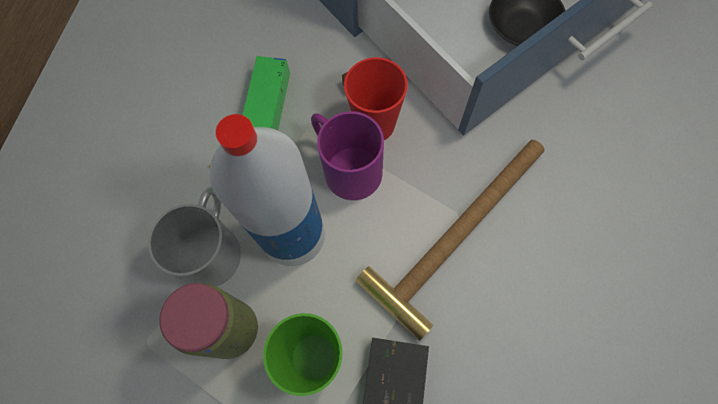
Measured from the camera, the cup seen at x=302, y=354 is 64.2 cm away.
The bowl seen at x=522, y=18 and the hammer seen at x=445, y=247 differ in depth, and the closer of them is the hammer.
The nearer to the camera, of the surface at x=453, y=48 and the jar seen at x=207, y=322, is the jar seen at x=207, y=322.
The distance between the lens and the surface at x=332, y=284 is 67.4 cm.
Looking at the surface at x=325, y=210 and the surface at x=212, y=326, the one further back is the surface at x=325, y=210.
